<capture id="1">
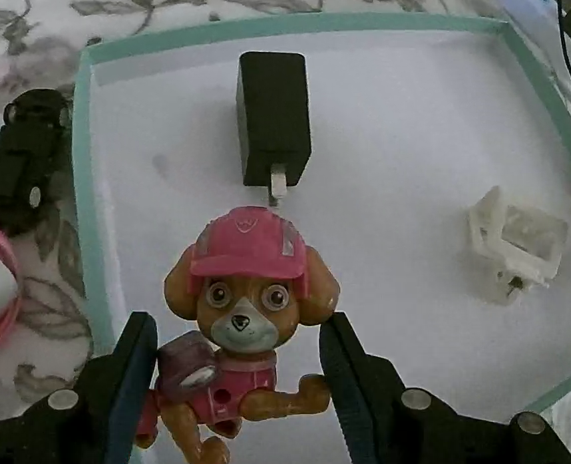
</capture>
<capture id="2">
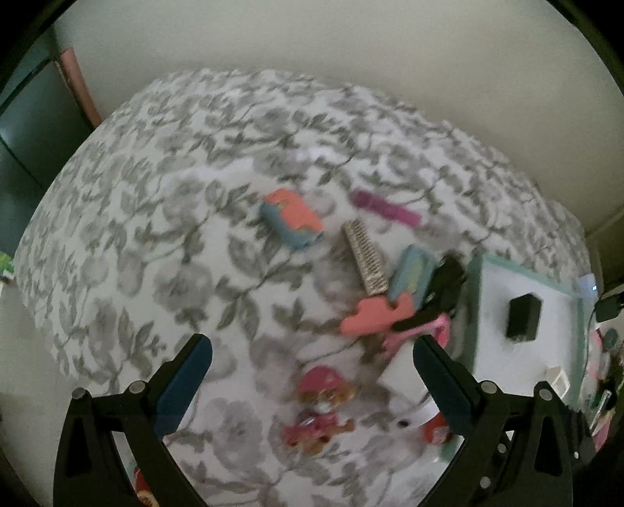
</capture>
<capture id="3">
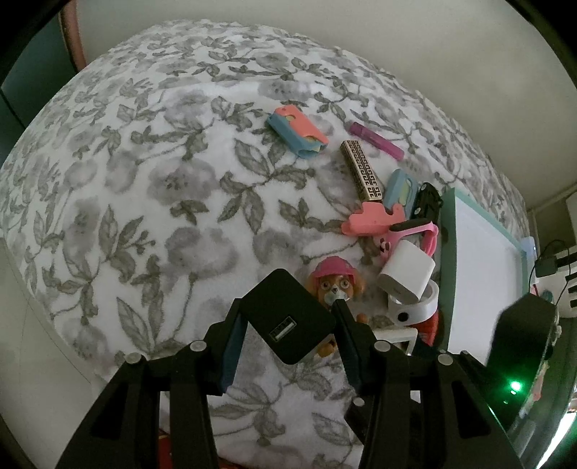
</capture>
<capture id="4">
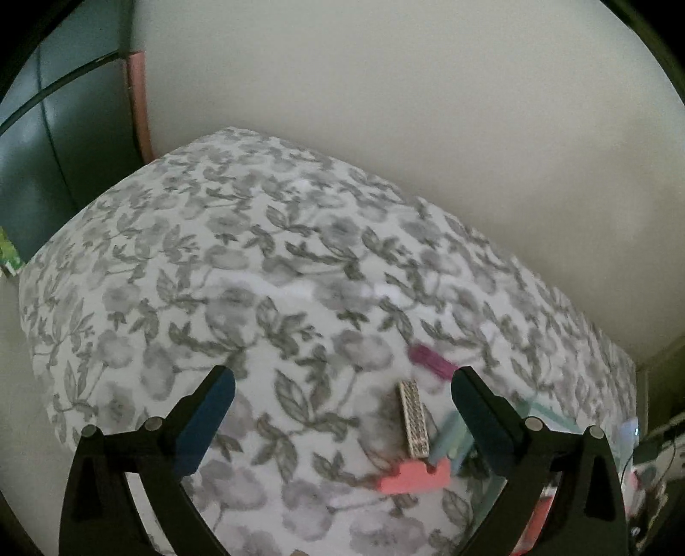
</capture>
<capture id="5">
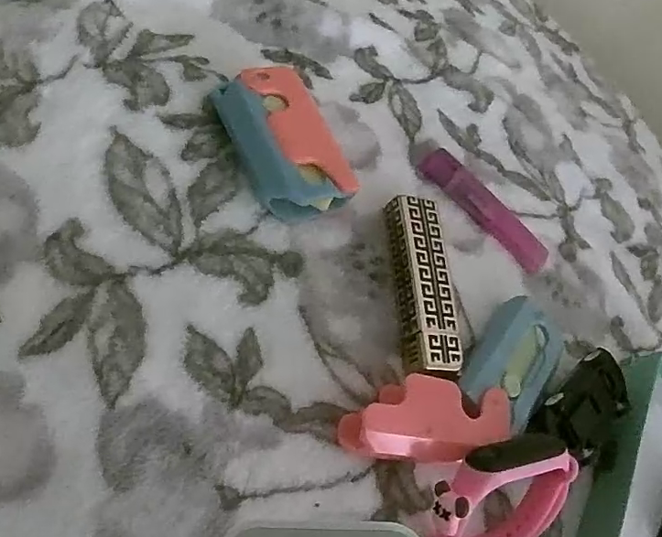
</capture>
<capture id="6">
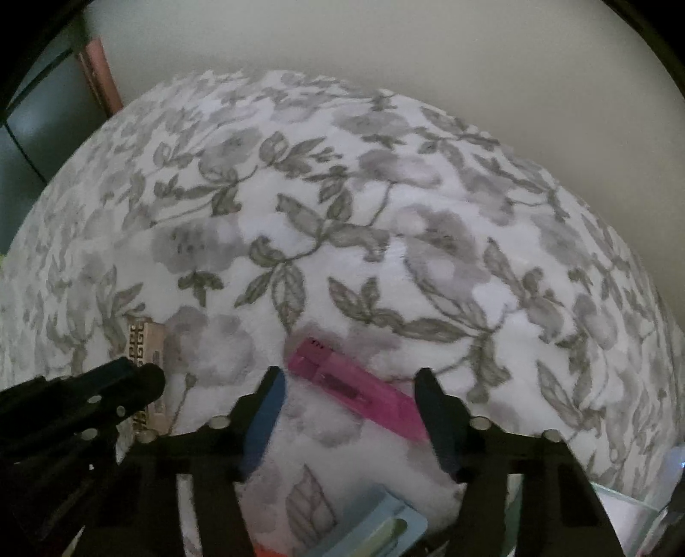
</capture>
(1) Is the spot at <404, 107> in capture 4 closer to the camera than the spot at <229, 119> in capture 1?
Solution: Nope.
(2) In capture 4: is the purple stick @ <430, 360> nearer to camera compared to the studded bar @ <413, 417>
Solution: Nope.
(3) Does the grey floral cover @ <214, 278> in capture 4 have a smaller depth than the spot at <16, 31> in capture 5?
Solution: Nope.
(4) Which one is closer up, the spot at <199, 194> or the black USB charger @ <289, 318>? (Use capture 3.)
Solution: The black USB charger @ <289, 318>.
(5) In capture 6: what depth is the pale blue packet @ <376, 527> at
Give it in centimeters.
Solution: Roughly 9 centimetres.
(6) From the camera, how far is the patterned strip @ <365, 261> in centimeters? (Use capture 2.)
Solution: Roughly 22 centimetres.
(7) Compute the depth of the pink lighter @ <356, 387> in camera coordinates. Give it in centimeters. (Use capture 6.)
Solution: Roughly 12 centimetres.
